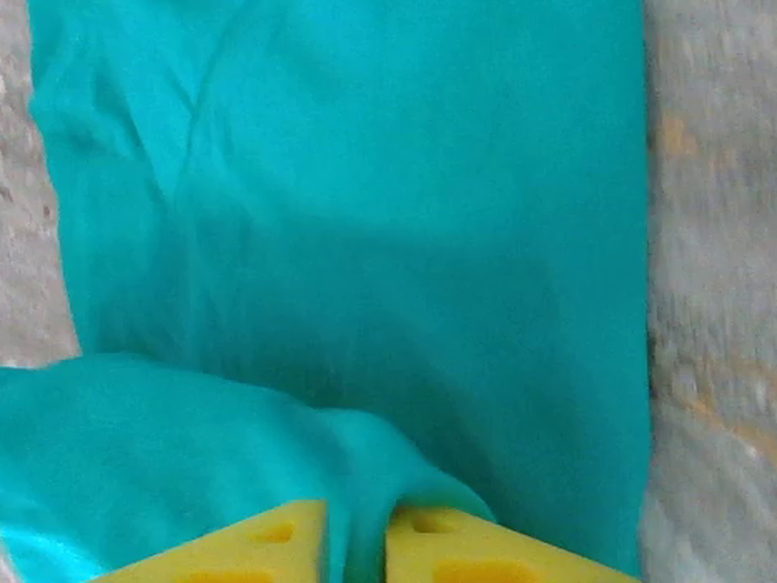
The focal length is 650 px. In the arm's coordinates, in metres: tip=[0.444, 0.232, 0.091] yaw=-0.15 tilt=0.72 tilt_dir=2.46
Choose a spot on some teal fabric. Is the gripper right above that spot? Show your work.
Teal fabric: at (340, 112)
Going straight down, the gripper lands at: (524, 415)
Error right in the picture ≈ -0.045 m
Error up in the picture ≈ 0.070 m
Picture right, in the arm's axes = (cos(yaw), sin(yaw)) = (cos(-0.15), sin(-0.15)) = (0.989, -0.149)
Picture up, in the arm's axes = (-sin(yaw), cos(yaw)) = (0.149, 0.989)
Move = error right × picture right + error up × picture up = -0.045 × (0.989, -0.149) + 0.070 × (0.149, 0.989) = (-0.034, 0.076) m
Target = tip + move = (0.444, 0.232) + (-0.034, 0.076) = (0.410, 0.308) m
Distance to move = √((-0.034)² + 0.076²) = 0.083 m
Lined up (within 0.02 m)? 0.083 ≥ 0.02, so no
